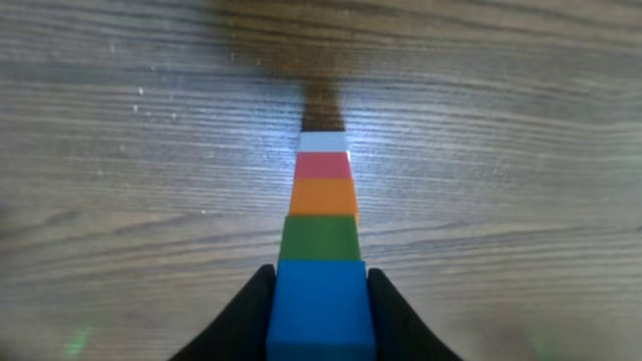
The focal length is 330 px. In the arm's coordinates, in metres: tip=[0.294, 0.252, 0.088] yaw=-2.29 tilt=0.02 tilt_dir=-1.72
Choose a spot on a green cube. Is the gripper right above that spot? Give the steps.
Green cube: pixel (319, 236)
Spot straight below the gripper: (319, 152)
Gap right in the image ≈ -0.001 m
Gap up in the image ≈ 0.013 m (as if seen from straight overhead; perspective puts the point's pixel below the landing spot)
Image right, in the arm's axes = (cos(yaw), sin(yaw)) = (cos(-2.29), sin(-2.29)) = (-0.659, -0.752)
Image up, in the arm's axes = (-sin(yaw), cos(yaw)) = (0.752, -0.659)
Move = gap right × image right + gap up × image up = -0.001 × (-0.659, -0.752) + 0.013 × (0.752, -0.659) = (0.010, -0.008) m
New position = tip + move = (0.294, 0.252) + (0.010, -0.008) = (0.304, 0.244) m
Length of the move = √(0.010² + (-0.008)²) = 0.013 m
Lined up (within 0.02 m)? 0.013 < 0.02, so yes
